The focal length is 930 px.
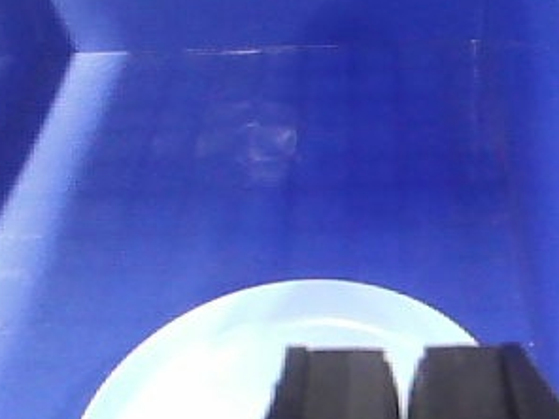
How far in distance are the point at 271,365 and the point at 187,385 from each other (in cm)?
3.5

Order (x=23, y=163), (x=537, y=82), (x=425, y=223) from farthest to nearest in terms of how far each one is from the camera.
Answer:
(x=23, y=163) → (x=425, y=223) → (x=537, y=82)

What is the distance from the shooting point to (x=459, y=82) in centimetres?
61.0

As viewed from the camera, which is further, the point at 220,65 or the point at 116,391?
the point at 220,65

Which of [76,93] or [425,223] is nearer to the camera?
[425,223]

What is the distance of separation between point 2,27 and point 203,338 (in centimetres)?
29.6

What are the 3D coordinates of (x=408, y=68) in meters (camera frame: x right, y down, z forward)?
(0.087, -0.096, 0.626)

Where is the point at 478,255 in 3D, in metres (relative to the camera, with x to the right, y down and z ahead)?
(0.106, 0.025, 0.492)

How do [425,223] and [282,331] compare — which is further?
[425,223]

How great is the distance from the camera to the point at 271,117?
0.603 meters

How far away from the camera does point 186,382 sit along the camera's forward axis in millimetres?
405

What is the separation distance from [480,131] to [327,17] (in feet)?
0.475

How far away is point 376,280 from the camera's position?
19.20 inches

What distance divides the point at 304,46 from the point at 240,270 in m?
0.214

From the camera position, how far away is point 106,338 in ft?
1.572

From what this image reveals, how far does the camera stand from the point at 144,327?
48.2 cm

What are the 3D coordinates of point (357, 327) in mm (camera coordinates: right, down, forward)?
(34, 52, 410)

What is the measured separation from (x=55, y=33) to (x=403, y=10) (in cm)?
23.9

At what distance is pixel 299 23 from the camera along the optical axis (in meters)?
0.646

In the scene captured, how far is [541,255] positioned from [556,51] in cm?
10.2

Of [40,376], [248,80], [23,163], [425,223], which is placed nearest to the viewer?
[40,376]

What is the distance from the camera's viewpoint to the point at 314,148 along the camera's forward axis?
576mm

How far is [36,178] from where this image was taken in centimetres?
57.9
